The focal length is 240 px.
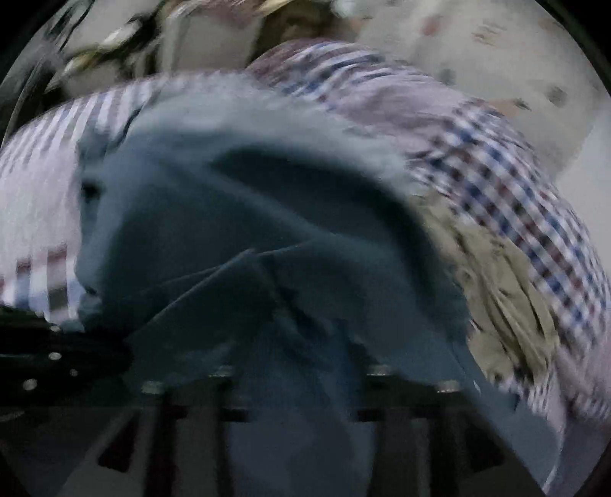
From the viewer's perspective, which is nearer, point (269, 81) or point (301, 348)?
point (301, 348)

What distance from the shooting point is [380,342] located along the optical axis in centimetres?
12.9

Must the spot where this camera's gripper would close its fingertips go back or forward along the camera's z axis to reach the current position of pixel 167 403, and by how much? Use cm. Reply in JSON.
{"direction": "back", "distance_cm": 7.4}

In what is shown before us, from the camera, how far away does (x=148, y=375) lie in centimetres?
9.0

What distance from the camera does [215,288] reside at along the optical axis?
4.40 inches

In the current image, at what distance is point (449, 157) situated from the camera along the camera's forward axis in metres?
0.36

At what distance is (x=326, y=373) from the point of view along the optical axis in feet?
0.37

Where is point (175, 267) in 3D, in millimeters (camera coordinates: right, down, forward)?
(-65, 1, 109)

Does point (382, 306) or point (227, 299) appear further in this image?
point (382, 306)

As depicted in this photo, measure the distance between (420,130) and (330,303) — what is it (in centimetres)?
45.1

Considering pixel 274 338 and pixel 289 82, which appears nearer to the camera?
pixel 274 338

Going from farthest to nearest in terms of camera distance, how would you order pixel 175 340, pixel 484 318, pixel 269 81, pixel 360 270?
pixel 269 81 → pixel 484 318 → pixel 360 270 → pixel 175 340

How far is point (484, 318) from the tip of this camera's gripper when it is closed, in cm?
25.2

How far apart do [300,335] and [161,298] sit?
0.07 m

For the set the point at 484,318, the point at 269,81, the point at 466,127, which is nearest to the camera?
the point at 484,318

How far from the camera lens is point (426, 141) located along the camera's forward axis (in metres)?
0.38

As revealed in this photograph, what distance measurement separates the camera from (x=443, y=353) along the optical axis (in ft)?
0.47

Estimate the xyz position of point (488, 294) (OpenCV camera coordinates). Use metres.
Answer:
(0.247, 0.038, 0.237)

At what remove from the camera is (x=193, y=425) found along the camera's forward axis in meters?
0.05

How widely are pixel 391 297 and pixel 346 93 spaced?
1.662ft

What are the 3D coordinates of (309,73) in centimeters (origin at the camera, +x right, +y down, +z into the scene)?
(2.0, -49.7, 46.4)

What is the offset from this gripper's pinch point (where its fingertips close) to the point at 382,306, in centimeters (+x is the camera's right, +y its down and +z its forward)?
(4.8, -1.2, 0.6)

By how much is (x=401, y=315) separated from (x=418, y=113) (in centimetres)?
44.5

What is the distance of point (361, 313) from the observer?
0.424 feet

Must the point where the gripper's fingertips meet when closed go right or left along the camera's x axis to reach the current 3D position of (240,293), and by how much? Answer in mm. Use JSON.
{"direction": "left", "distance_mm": 31}

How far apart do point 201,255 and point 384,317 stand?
11.0 centimetres

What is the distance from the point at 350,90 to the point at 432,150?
8.99 inches
